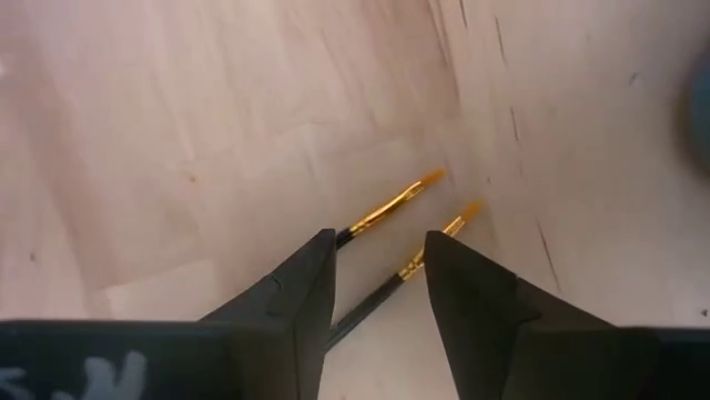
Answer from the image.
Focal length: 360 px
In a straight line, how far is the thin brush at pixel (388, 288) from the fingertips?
Close to 1.3 cm.
